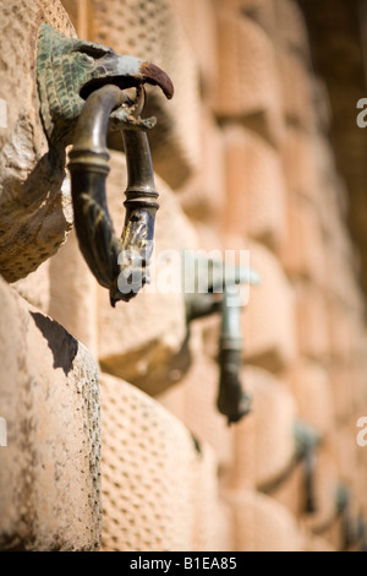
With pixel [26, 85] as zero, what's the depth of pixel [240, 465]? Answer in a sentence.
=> How much farther pixel [240, 465] is than pixel [26, 85] from the camera: 1.25 metres.
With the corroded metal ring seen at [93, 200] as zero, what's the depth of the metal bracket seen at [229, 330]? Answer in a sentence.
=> How much farther the metal bracket seen at [229, 330] is than the corroded metal ring seen at [93, 200] from the camera: 0.66 metres.
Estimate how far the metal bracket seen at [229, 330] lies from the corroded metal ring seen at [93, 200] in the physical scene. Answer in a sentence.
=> The distance separating the corroded metal ring seen at [93, 200] and the metal bracket seen at [229, 330] is roughly 0.70 metres.
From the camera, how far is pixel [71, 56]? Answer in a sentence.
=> Pixel [71, 56] appears at a camera distance of 1.32 metres.
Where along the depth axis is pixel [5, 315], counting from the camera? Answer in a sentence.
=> Seen from the camera, pixel [5, 315] lies at a depth of 1.18 metres.
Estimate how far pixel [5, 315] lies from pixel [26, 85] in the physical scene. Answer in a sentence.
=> The Euclidean distance from pixel [26, 85] to pixel [5, 315] measures 0.28 metres.
